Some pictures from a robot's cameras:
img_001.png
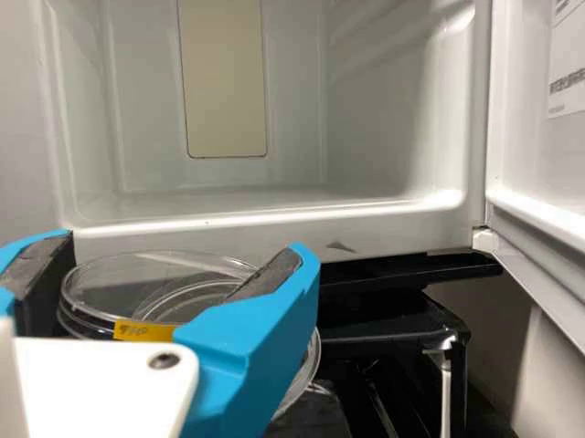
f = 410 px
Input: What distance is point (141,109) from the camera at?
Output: 48.5 cm
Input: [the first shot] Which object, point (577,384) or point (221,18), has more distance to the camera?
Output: point (221,18)
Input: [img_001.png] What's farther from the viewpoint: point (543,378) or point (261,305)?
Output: point (543,378)
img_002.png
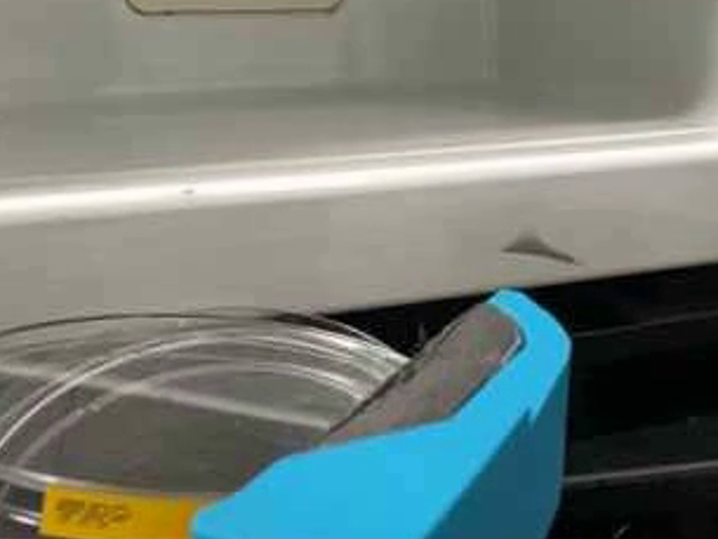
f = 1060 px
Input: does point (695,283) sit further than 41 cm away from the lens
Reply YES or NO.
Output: NO
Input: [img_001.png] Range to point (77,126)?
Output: 28.1 cm
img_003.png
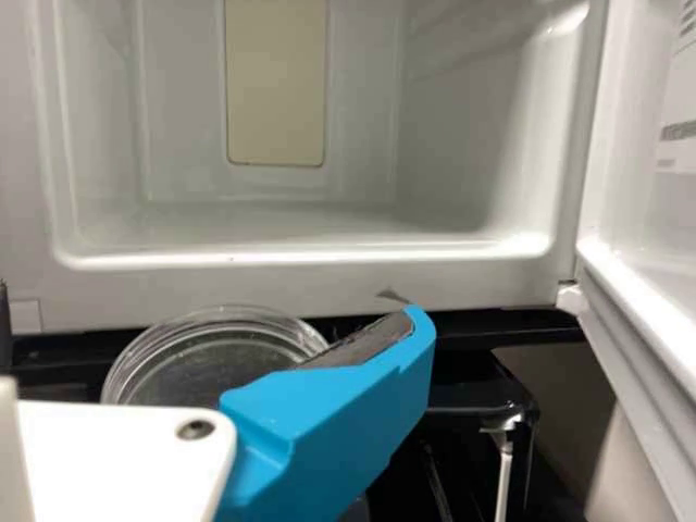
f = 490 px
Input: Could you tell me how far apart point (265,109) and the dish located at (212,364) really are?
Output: 34.0 cm
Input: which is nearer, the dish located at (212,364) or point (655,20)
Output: point (655,20)
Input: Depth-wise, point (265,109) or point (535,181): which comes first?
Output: point (535,181)
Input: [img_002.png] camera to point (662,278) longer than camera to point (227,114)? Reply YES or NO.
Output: NO
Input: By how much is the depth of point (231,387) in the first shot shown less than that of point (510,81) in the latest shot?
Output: 26.6 cm
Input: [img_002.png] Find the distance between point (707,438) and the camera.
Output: 27.3 cm
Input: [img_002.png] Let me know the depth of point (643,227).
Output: 28.7 cm
